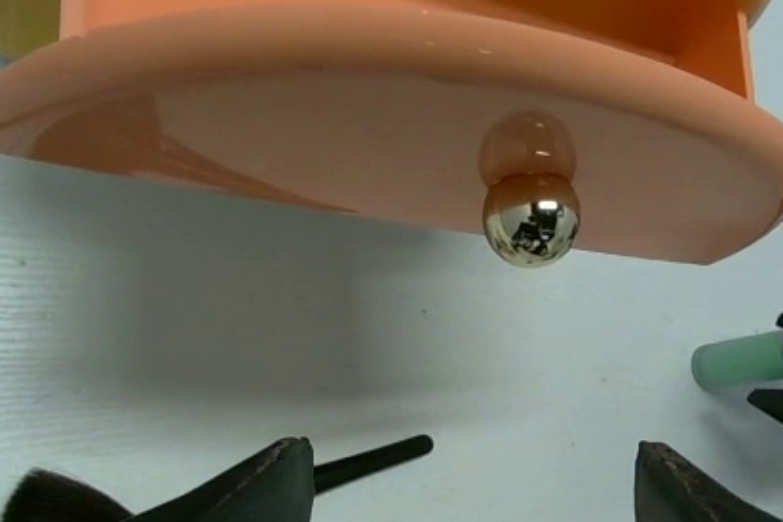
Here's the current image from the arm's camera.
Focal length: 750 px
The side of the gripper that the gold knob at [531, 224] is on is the right.
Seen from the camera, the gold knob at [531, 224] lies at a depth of 17 cm.
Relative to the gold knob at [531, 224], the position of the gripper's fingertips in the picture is lower.
